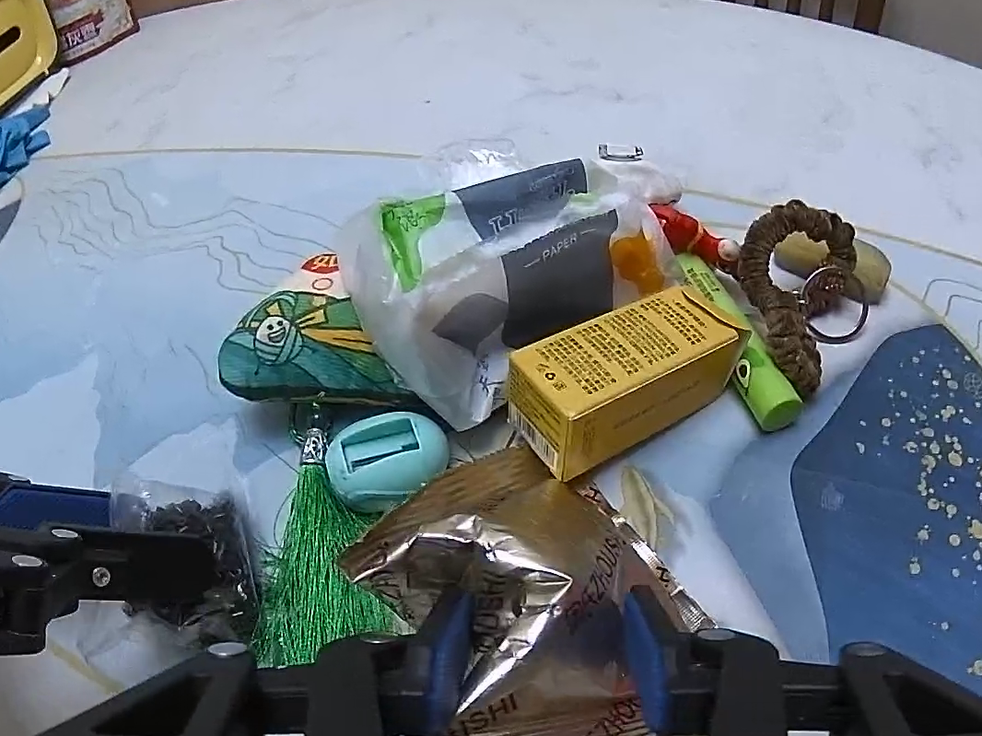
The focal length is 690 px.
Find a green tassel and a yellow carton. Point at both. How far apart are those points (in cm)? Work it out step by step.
Green tassel: pixel (309, 605), depth ≈ 19.6 cm
Yellow carton: pixel (611, 380), depth ≈ 20.3 cm
Gap in the image plane ≈ 11.3 cm
Depth gap = 20.3 - 19.6 = 0.7 cm
Total distance = √(gap in the image plane² + depth gap²) = √(11.3² + 0.7²) = 11.3 cm
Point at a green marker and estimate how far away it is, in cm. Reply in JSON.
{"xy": [770, 397], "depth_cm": 22.2}
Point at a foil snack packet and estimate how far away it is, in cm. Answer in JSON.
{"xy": [560, 693], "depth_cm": 12.8}
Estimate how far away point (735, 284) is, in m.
0.264
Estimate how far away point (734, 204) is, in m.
0.310
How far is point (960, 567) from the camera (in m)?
0.198
